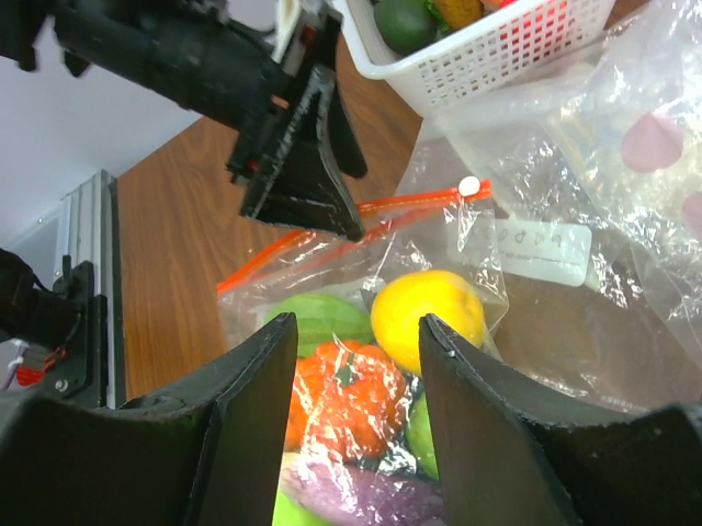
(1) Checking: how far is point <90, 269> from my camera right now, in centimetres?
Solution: The depth is 59.2 cm.
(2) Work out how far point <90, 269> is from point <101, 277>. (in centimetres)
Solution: roughly 2.5 cm
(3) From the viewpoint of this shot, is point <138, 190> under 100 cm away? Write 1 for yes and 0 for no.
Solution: 1
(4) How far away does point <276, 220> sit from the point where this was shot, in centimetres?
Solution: 27.8 cm.
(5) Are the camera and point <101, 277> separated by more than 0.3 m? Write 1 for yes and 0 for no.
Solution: 1
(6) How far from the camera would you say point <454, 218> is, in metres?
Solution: The camera is 0.352 m from point <454, 218>.
